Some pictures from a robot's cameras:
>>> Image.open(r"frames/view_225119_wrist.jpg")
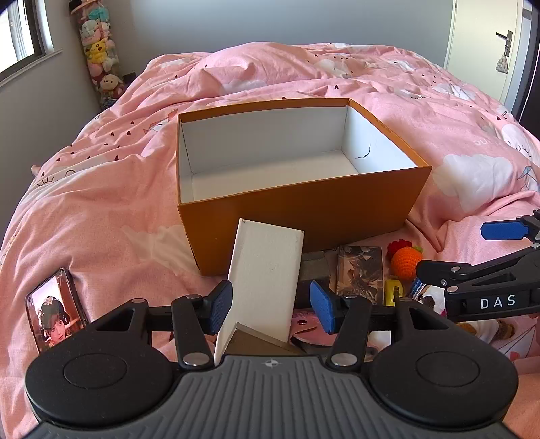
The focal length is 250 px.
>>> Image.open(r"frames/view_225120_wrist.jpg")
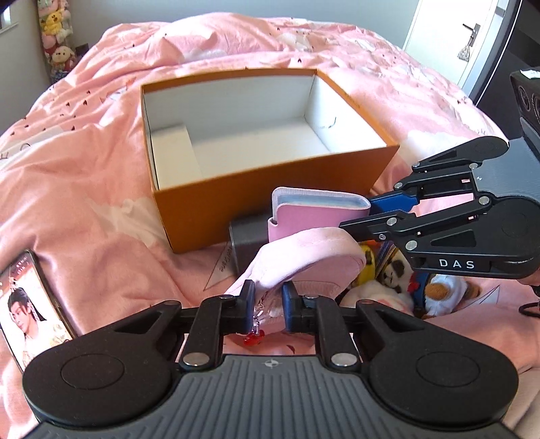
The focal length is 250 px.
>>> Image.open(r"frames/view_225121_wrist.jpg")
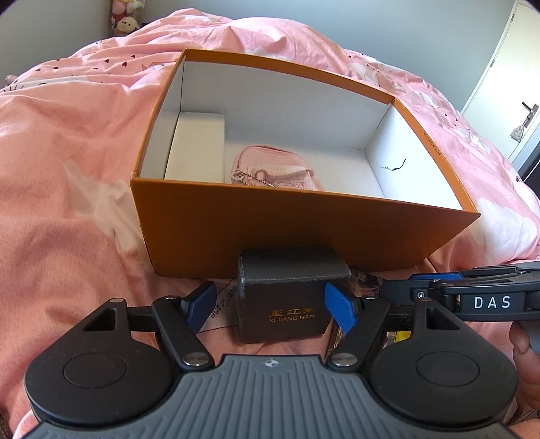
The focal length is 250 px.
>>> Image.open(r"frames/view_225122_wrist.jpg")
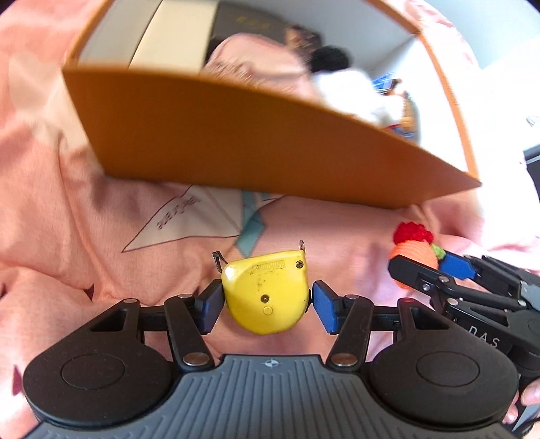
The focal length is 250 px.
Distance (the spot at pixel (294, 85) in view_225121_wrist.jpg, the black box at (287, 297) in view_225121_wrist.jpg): 24 cm.
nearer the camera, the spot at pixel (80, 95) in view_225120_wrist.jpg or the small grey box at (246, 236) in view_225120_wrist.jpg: The small grey box at (246, 236) in view_225120_wrist.jpg.
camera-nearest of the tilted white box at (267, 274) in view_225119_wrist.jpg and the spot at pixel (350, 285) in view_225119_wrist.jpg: The tilted white box at (267, 274) in view_225119_wrist.jpg.
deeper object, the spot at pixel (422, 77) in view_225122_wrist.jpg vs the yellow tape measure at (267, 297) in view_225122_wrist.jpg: The spot at pixel (422, 77) in view_225122_wrist.jpg.
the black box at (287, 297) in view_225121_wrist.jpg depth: 14 cm.
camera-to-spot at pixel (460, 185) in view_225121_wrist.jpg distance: 20 cm.
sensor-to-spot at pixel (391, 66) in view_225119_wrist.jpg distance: 84 cm.
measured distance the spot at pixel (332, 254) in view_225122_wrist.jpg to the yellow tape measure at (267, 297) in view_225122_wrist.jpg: 11 cm.
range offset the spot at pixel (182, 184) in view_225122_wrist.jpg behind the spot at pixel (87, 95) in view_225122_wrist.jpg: 10 cm.
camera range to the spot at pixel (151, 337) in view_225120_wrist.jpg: 7 cm.
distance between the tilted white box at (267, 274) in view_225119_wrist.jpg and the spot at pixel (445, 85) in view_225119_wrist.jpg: 104 cm.
